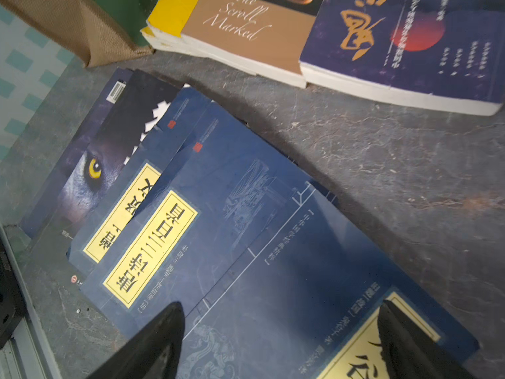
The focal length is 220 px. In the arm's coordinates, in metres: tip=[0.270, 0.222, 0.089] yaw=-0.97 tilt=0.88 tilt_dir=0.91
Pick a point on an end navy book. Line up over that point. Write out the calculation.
End navy book: pixel (331, 268)
Spot straight below the gripper: (313, 306)
Gap right in the image ≈ 0.014 m
Gap up in the image ≈ 0.022 m
Image right, in the arm's axes = (cos(yaw), sin(yaw)) = (cos(-0.97), sin(-0.97)) = (0.565, -0.825)
Image up, in the arm's axes = (-sin(yaw), cos(yaw)) = (0.825, 0.565)
Move = gap right × image right + gap up × image up = 0.014 × (0.565, -0.825) + 0.022 × (0.825, 0.565) = (0.026, 0.001) m
Target = tip + move = (0.270, 0.222) + (0.026, 0.001) = (0.296, 0.223) m
Length of the move = √(0.026² + 0.001²) = 0.026 m
Lined up before the move (within 0.02 m)? 0.026 ≥ 0.02, so no
